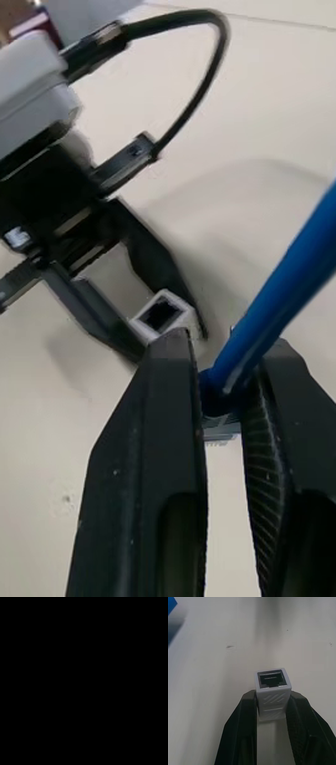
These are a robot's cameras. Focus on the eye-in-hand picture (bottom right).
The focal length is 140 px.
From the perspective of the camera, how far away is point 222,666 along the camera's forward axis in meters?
0.129

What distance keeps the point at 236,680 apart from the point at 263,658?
33 mm

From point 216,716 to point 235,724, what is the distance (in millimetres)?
46

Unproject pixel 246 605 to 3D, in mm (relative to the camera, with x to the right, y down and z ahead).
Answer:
(-7, -93, 169)

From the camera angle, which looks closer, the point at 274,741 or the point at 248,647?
the point at 274,741

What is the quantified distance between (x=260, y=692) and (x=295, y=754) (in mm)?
38

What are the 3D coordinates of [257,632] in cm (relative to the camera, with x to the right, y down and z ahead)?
(0.6, -5.1, 14.6)

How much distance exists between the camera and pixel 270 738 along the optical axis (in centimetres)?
9.4

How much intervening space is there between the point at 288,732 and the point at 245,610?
144 mm

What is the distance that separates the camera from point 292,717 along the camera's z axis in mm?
76

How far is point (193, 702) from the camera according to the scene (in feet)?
0.374

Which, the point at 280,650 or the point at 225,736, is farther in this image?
the point at 280,650

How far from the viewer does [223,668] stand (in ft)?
0.420

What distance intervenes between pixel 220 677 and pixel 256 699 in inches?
2.08

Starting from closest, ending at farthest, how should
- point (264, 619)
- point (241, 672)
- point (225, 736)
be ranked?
point (225, 736)
point (241, 672)
point (264, 619)

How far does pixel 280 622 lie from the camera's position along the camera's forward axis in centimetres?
15.1

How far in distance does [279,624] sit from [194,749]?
141mm

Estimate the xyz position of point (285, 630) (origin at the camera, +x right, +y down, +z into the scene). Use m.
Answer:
(0.036, -0.054, 0.145)

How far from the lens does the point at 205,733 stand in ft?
0.333

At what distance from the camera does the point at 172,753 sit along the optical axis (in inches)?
3.81

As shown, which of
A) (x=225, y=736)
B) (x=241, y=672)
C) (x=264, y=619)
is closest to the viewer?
(x=225, y=736)

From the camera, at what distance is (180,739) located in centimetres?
10.1

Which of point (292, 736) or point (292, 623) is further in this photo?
point (292, 623)
